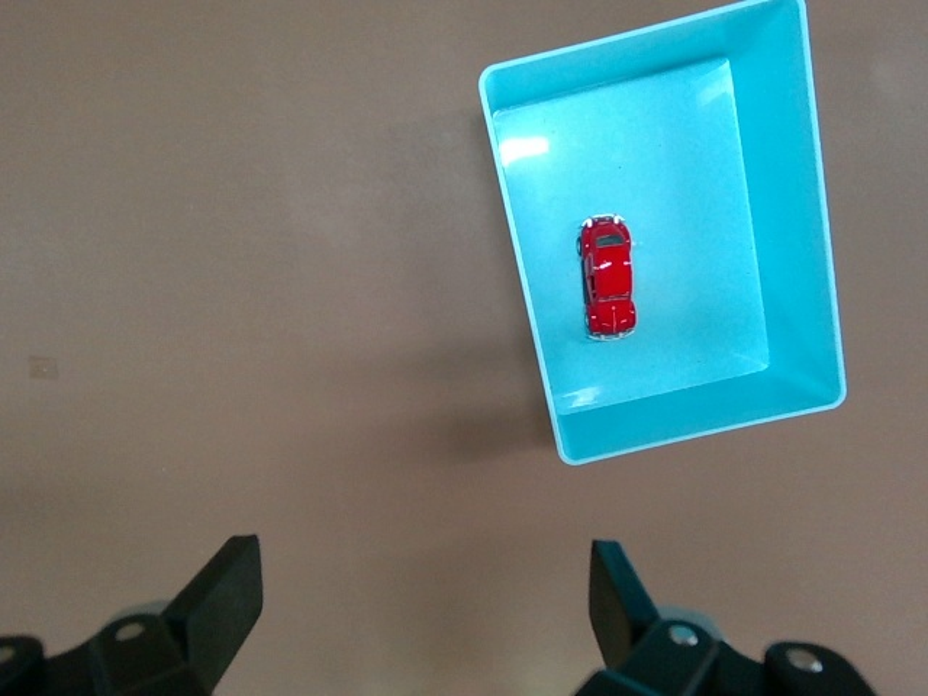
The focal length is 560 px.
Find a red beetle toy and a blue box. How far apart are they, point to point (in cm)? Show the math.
Red beetle toy: at (603, 242), depth: about 50.2 cm
Blue box: at (677, 126), depth: about 51.0 cm
Difference in the image plane: about 12.9 cm
Depth difference = 51.0 - 50.2 = 0.8 cm
Straight-line distance = sqrt(difference in the image plane^2 + depth difference^2) = sqrt(12.9^2 + 0.8^2) = 12.9 cm
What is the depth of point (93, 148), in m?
0.52
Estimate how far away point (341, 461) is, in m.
0.58
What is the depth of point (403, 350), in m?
0.55
